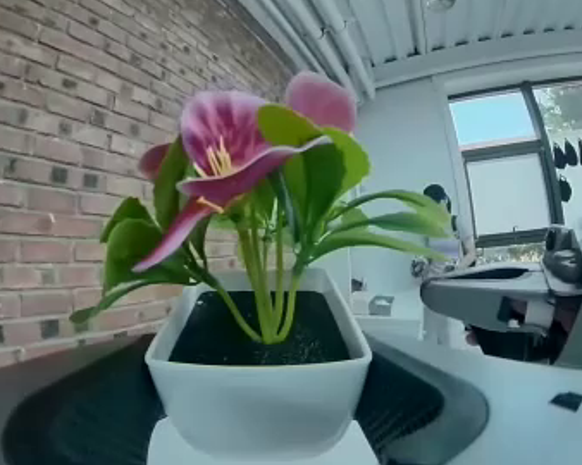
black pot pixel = Can't see any black pot
white pot in view = Yes
the surface at column 391, row 83 depth (from camera) (m) = 2.413
